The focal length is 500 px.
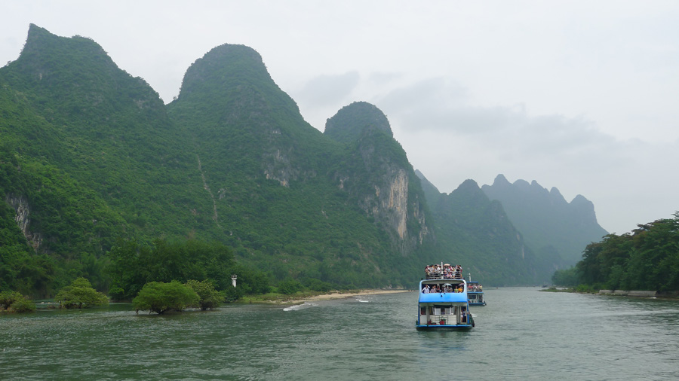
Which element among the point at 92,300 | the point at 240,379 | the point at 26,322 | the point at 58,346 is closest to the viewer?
the point at 240,379

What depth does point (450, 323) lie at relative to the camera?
4366 centimetres

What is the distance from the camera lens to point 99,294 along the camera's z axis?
74.3 metres

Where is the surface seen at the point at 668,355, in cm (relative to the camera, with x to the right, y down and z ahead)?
(1967, 985, 3008)

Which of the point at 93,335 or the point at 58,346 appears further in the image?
the point at 93,335

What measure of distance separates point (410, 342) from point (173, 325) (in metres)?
23.5

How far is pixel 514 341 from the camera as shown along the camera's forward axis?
37.7 metres

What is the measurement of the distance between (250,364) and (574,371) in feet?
55.9

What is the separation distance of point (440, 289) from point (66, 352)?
29652mm

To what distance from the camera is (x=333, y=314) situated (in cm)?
6575

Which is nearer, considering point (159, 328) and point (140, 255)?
point (159, 328)

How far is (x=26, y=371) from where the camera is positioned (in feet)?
82.5

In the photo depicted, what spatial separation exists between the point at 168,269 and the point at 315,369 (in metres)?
57.1

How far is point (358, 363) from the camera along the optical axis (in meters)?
28.1

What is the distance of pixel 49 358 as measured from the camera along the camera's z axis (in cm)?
2884

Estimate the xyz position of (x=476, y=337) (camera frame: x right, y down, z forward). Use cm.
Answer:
(1078, 1162, 3966)

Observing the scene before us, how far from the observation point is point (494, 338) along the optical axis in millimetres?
39375

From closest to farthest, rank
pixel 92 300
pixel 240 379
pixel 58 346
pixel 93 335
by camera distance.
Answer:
pixel 240 379 → pixel 58 346 → pixel 93 335 → pixel 92 300

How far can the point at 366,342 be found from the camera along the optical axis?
3681 cm

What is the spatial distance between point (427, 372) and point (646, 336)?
903 inches

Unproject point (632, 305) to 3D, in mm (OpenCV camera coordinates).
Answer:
(42382, 16637, 72812)

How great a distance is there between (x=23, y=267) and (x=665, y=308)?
298 ft
